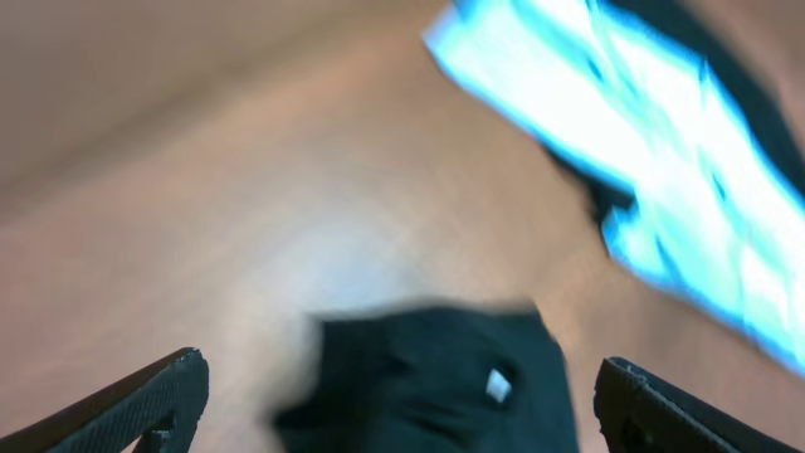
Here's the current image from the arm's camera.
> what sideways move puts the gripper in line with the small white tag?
About 0.085 meters right, I think.
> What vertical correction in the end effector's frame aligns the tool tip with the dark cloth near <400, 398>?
Move the gripper 0.217 meters down.
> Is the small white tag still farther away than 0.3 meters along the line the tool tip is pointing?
No.
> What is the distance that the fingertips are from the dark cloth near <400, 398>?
Around 0.284 meters, I'd say.
